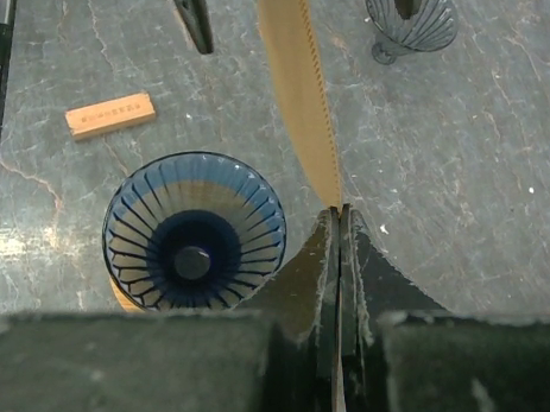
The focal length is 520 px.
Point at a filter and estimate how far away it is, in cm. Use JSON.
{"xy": [193, 220], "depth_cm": 33.3}
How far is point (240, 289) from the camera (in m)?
0.310
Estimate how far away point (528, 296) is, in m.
0.553
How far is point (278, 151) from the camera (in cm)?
52.8
